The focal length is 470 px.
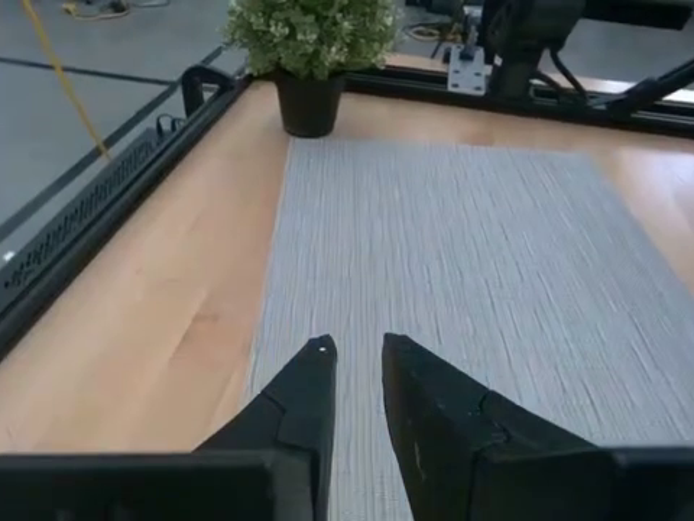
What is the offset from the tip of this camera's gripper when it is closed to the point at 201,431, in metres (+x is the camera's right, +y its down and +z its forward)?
(-0.091, 0.086, 0.172)

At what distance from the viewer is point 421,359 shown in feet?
0.300

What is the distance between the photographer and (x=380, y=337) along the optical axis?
0.351 m

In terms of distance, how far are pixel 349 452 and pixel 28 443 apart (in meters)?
0.194

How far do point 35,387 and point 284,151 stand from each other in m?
0.350

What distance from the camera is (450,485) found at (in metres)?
0.069

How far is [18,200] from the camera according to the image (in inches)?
71.28

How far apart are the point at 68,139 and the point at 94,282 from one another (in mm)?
2239

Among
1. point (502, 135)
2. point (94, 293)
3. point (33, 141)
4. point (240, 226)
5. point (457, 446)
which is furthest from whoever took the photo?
point (33, 141)

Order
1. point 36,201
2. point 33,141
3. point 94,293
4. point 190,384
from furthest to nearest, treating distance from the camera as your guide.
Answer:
point 33,141, point 36,201, point 94,293, point 190,384

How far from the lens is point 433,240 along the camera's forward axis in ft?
1.441

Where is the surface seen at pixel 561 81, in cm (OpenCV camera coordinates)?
(29.3, -24.5, 66.6)

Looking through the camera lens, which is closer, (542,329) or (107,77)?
(542,329)

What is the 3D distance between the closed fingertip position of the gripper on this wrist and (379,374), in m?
0.225

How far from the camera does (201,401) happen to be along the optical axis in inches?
11.72

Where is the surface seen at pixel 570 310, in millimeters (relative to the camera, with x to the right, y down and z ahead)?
(178, 40, 388)

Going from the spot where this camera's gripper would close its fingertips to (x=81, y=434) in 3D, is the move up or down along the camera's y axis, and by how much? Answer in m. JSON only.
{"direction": "down", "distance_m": 0.086}

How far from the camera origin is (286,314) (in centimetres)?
35.8

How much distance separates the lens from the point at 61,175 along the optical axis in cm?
195.4

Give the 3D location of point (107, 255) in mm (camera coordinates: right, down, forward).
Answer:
(-208, -4, 391)

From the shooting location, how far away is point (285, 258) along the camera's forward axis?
0.406m

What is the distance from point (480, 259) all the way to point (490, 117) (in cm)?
29.6

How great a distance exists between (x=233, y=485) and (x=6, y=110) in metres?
3.055

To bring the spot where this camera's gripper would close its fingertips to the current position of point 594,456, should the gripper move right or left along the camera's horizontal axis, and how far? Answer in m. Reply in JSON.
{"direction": "right", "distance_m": 0.019}

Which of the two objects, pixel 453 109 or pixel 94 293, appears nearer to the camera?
pixel 94 293

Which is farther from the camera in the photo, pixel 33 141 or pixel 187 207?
pixel 33 141

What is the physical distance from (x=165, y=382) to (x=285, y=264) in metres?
0.142
